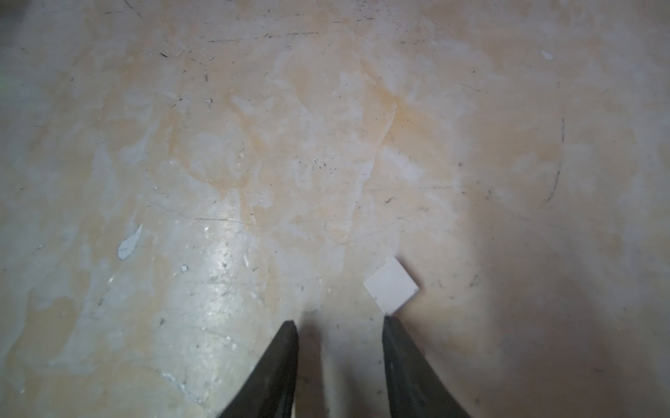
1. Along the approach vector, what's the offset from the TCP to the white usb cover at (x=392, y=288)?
About 16 mm.
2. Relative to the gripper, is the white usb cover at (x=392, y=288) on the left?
No.
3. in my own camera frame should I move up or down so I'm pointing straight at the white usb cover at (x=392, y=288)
Up.
